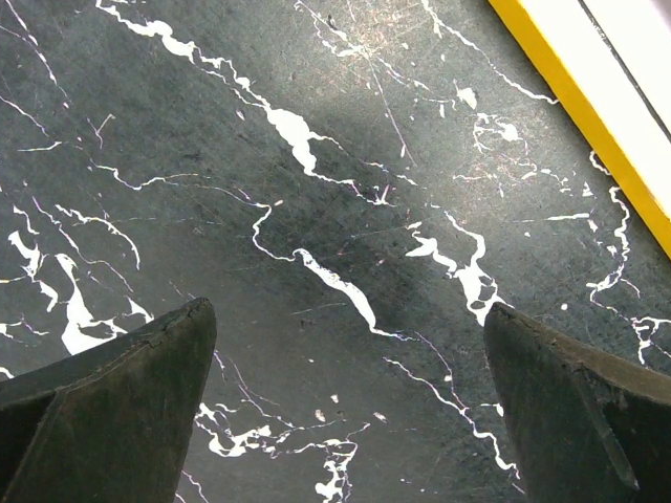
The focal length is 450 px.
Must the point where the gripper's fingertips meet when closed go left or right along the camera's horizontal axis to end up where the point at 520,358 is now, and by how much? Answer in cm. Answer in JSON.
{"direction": "right", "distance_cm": 4.4}

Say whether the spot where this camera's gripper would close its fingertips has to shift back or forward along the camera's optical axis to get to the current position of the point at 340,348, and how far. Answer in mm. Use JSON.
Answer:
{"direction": "forward", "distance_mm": 54}

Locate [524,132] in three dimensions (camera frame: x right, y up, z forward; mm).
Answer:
(75, 47, 176)

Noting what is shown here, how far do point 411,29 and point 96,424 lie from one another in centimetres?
15.8

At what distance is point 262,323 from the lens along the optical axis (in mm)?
200

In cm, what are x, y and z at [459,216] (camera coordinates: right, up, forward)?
(5.2, 1.5, 18.6)

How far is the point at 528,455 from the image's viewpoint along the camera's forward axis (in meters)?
0.11

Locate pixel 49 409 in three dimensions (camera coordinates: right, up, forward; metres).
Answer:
(-0.044, -0.024, 0.071)

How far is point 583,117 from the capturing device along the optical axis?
169 mm

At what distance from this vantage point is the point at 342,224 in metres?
0.19

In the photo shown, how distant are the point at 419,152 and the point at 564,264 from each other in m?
0.08

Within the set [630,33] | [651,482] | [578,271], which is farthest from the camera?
[578,271]

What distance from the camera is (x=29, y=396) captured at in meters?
0.07

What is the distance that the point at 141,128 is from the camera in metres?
0.18

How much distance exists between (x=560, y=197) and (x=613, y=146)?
0.089 ft

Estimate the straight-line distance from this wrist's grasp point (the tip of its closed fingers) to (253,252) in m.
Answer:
0.06

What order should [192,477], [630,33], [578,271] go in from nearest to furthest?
[630,33], [578,271], [192,477]

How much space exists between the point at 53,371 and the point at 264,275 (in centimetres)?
10.8

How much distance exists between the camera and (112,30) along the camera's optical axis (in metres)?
0.17

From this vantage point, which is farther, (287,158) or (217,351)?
(217,351)

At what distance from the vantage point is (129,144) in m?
0.18

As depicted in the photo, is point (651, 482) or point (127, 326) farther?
point (127, 326)

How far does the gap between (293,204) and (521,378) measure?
0.11 metres

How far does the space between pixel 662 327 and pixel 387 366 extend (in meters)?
0.13

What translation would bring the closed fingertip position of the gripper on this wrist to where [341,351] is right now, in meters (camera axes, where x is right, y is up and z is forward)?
(-0.002, -0.026, 0.054)

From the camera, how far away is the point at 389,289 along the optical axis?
0.640 ft

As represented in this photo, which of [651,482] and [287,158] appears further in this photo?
[287,158]
